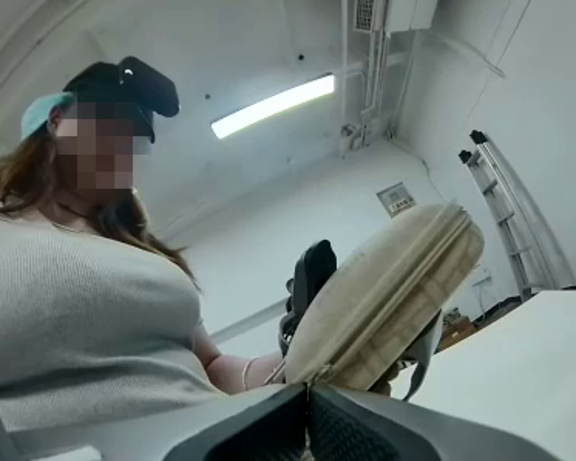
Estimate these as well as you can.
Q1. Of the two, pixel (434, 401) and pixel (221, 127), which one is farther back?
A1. My answer is pixel (221, 127).

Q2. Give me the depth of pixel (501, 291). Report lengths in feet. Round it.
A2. I'd estimate 7 feet.

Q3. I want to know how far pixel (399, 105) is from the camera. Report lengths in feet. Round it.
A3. I'd estimate 9 feet.

